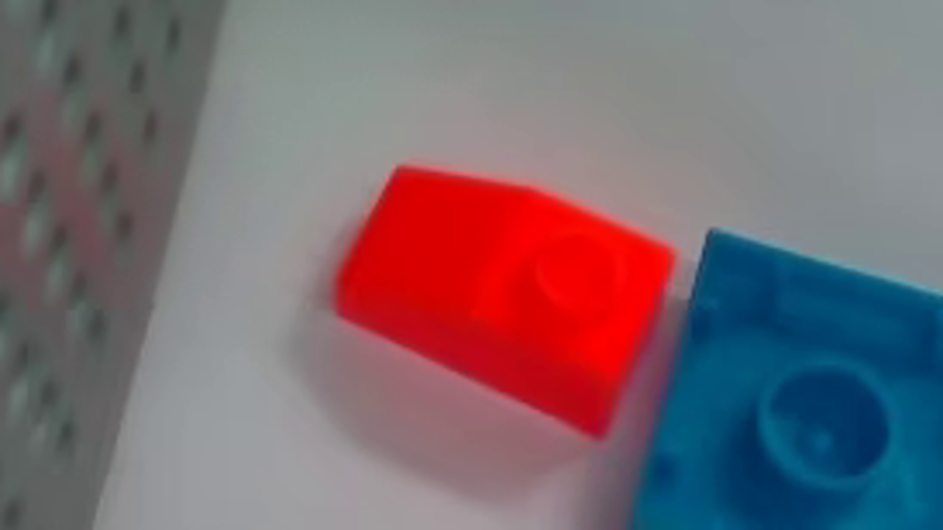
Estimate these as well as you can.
**To reach the blue square brick at (831,414), which way would the red block at (504,283) need to slide across the image, right or left?**
right

**which way does the red block at (504,283) move in the image to get to the blue square brick at (831,414), up or down?**
down

**Looking at the gripper camera image, is the red block at (504,283) wider than 5cm?**
no

